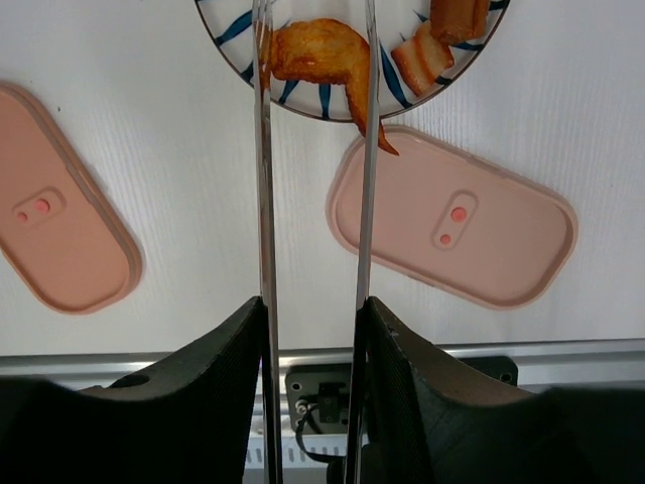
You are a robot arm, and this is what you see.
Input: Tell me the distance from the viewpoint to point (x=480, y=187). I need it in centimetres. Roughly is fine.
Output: about 29 centimetres
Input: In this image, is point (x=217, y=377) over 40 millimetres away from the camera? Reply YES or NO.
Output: YES
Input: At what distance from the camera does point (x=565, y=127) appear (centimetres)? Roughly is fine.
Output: about 28 centimetres
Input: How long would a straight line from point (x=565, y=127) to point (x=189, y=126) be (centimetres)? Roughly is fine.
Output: about 27 centimetres
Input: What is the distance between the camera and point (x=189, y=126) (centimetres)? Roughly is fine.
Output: about 29 centimetres
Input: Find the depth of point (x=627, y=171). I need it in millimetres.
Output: about 284 millimetres
